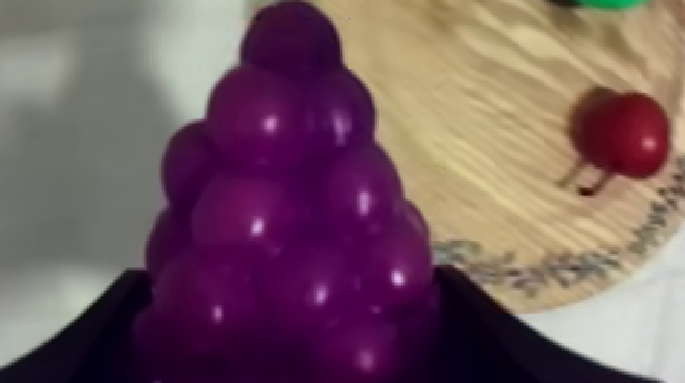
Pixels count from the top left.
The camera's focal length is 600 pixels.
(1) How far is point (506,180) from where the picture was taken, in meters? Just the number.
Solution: 0.328
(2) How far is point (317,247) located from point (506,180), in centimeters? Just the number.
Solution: 24.5
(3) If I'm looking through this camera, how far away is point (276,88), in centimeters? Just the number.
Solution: 10.6
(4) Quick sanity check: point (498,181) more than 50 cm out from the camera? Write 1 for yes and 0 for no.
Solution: 0
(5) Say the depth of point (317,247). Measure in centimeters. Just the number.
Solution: 10.3
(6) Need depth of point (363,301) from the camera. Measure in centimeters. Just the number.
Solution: 10.5
